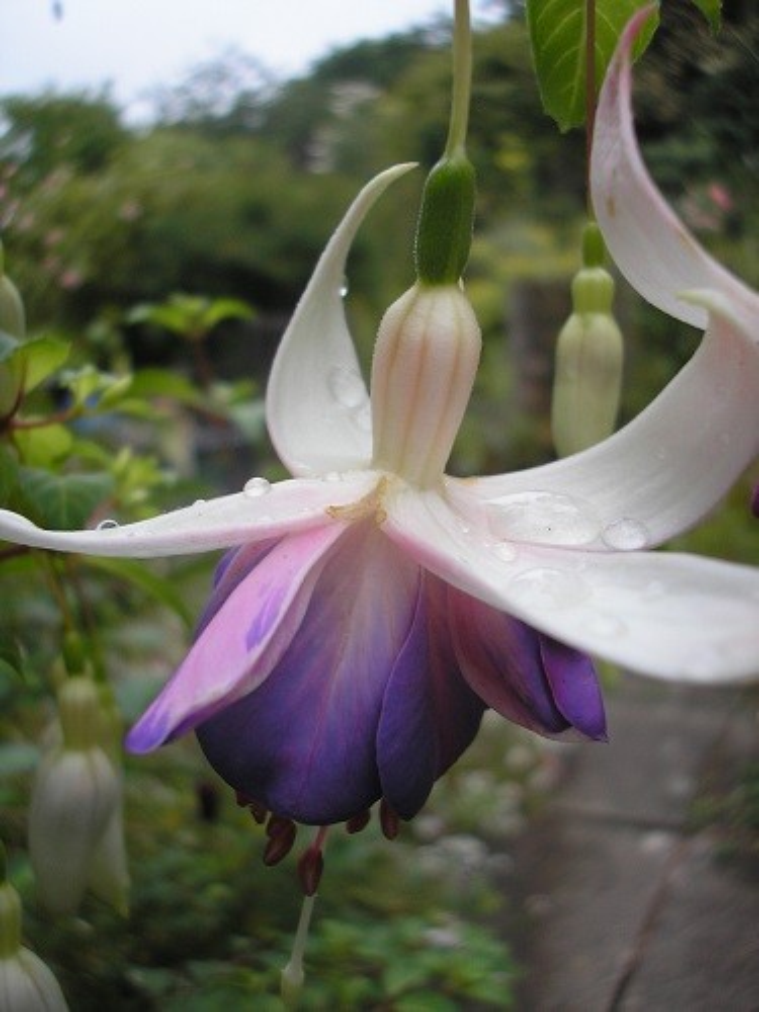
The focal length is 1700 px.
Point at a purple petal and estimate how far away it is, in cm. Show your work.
Pixel: (324, 691)
Edge pixels: (272, 810), (389, 545)
Size in pixels = √((389 − 272)² + (810 − 545)²) = 290 px
Physical size ≈ 2.6 cm
Distance from the camera = focal length × physical size ÷ size in pixels = 1700 × 2.6 ÷ 290 = 15.2 cm
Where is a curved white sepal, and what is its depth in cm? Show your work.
Pixel: (644, 205)
Edge pixels: (624, 31), (689, 322)
Size in pixels = √((689 − 624)² + (322 − 31)²) = 298 px
Physical size ≈ 2.6 cm
Distance from the camera = focal length × physical size ÷ size in pixels = 1700 × 2.6 ÷ 298 = 14.8 cm
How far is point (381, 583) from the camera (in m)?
0.16
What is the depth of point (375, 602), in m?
0.16
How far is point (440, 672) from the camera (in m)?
0.16
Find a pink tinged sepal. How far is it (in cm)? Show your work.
Pixel: (324, 363)
Edge pixels: (304, 472), (381, 173)
Size in pixels = √((381 − 304)² + (472 − 173)²) = 309 px
Physical size ≈ 3.3 cm
Distance from the camera = focal length × physical size ÷ size in pixels = 1700 × 3.3 ÷ 309 = 18.2 cm
